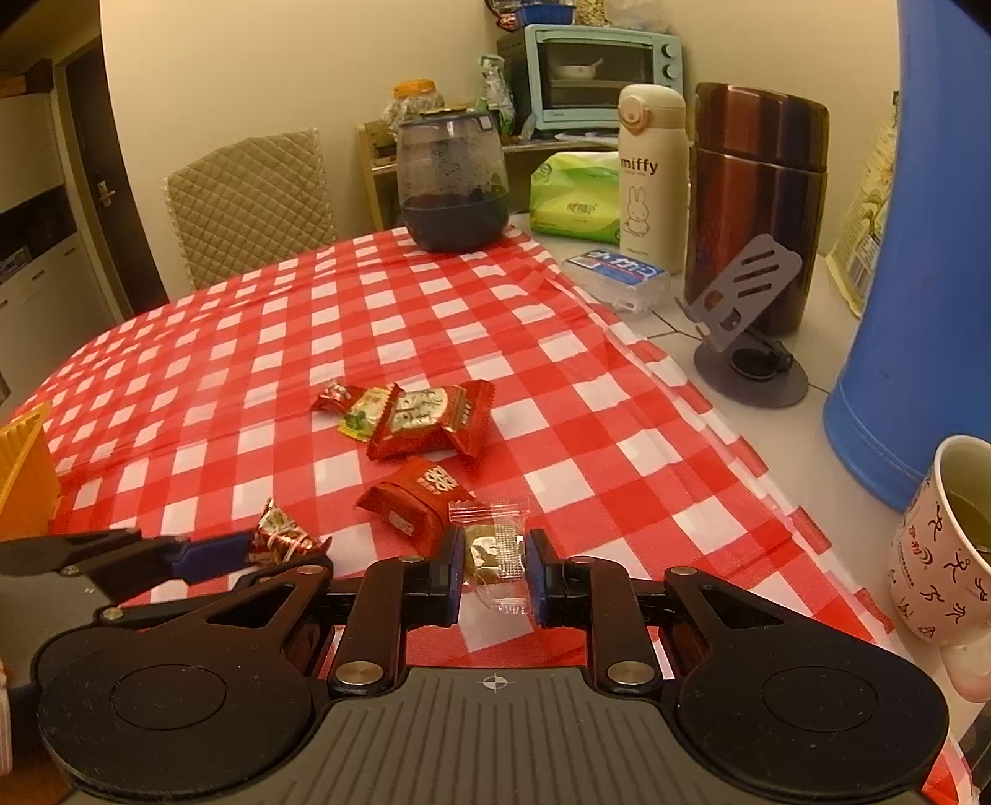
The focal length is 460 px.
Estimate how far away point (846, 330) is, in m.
0.336
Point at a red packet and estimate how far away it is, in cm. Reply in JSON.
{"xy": [415, 502], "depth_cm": 20.4}
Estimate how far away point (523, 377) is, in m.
0.308
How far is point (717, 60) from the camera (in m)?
0.806
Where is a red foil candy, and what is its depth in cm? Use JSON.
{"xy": [282, 536], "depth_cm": 20.1}
